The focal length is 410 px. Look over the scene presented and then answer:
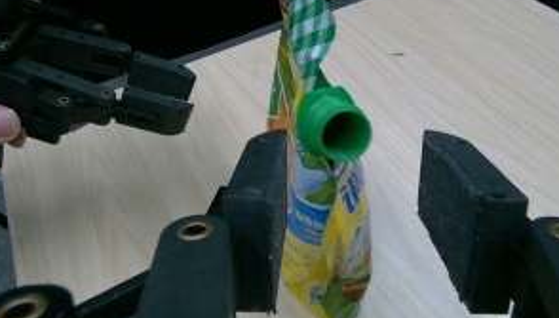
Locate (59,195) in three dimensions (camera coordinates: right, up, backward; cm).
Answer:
(-17.3, -2.8, -34.7)

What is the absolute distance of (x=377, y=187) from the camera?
324mm

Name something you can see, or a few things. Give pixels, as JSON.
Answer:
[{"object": "green spout cap", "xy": [335, 124]}]

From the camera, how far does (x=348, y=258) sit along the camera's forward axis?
199 mm

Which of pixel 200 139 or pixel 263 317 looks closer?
pixel 263 317

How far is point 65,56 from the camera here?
25.4cm

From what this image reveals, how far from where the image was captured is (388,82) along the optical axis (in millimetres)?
401

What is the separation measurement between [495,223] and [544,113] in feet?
1.19

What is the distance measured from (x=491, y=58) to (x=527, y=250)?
41.1cm

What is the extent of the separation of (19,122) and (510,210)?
0.743 ft

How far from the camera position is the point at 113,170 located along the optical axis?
358 mm

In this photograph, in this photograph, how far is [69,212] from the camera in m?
0.34

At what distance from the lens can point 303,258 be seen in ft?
0.63

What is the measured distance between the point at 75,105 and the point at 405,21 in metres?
0.38

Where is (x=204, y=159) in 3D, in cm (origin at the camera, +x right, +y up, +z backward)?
(-6.3, 0.0, -35.8)

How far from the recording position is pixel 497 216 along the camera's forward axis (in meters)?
0.07

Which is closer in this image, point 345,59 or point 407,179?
point 407,179

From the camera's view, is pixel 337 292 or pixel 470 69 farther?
pixel 470 69
